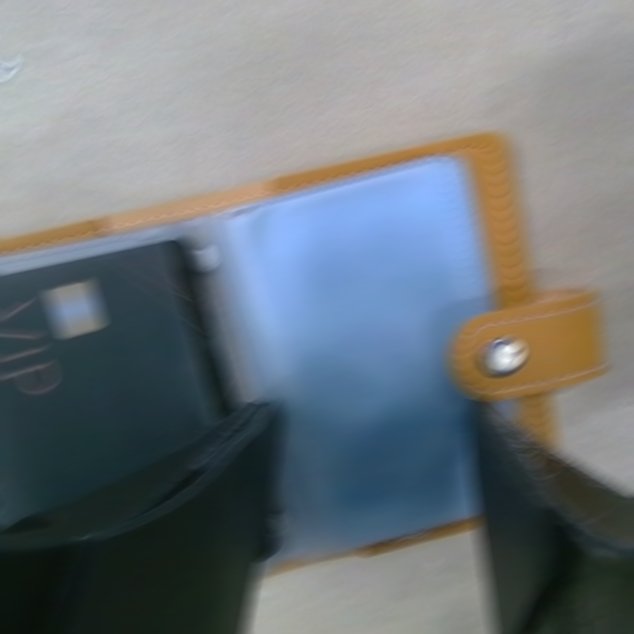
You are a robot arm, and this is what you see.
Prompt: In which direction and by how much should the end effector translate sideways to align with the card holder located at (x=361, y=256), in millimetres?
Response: 2 mm to the left

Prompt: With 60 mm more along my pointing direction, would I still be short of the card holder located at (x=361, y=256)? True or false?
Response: false

